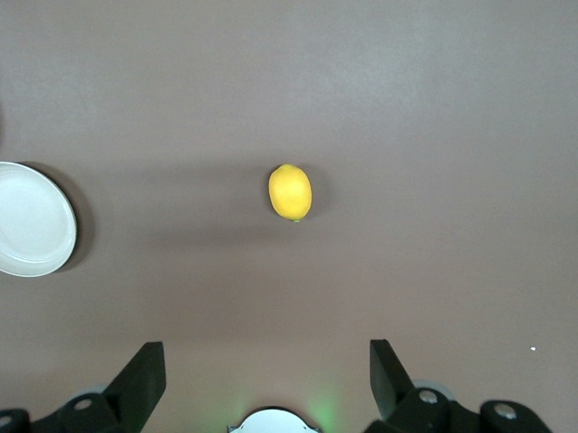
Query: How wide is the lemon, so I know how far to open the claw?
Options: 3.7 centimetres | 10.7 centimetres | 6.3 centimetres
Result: 6.3 centimetres
